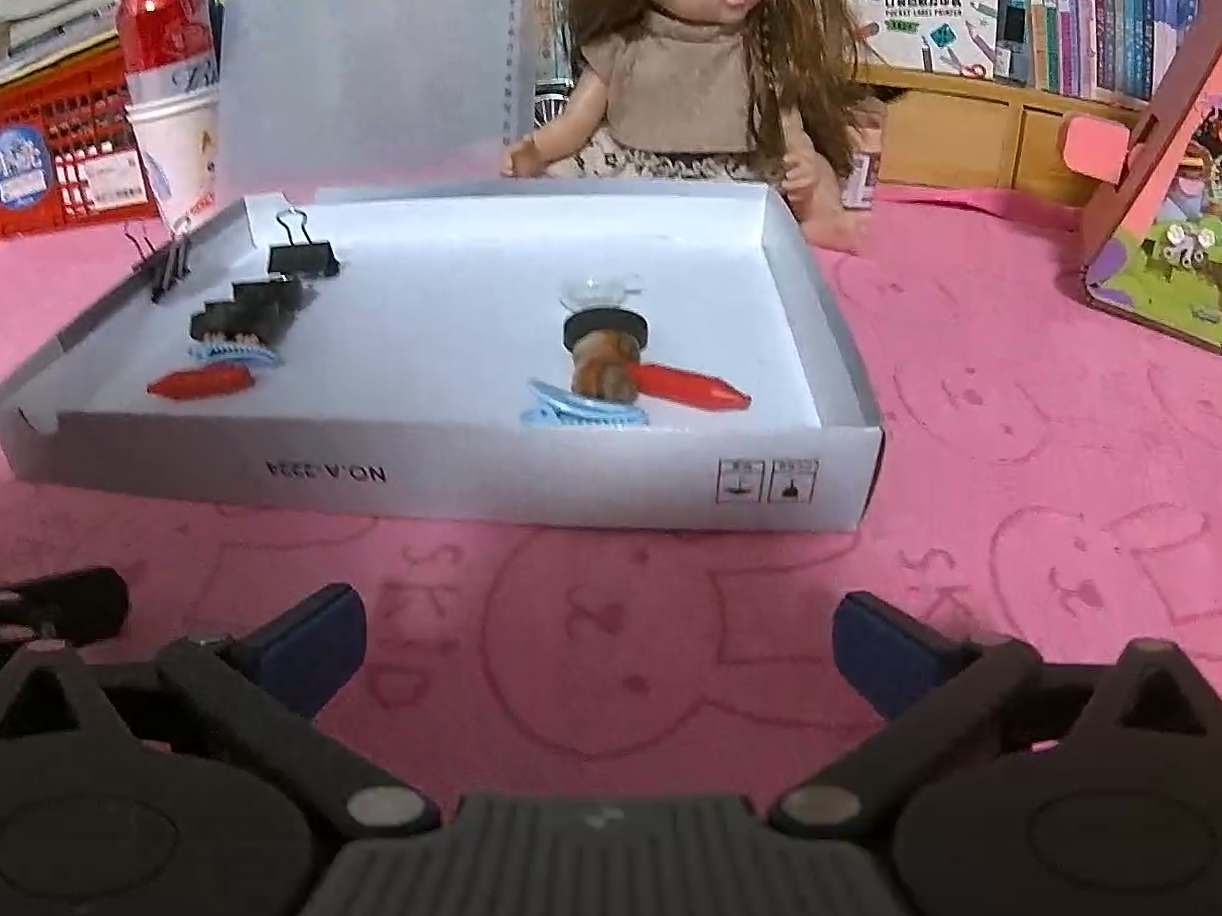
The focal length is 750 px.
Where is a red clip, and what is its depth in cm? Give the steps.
Location: (691, 387)
Opposite edges: (631, 374), (750, 404)
Span in the image = √((750 − 631)² + (404 − 374)²) = 123 px
Actual span ≈ 4.1 cm
Distance = focal length × actual span ÷ span in the image = 750 × 4.1 ÷ 123 = 25.0 cm
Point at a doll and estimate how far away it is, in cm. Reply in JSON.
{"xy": [696, 67], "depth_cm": 38.6}
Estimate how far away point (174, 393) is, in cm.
25.4
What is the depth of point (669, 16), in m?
0.38
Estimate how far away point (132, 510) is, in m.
0.20
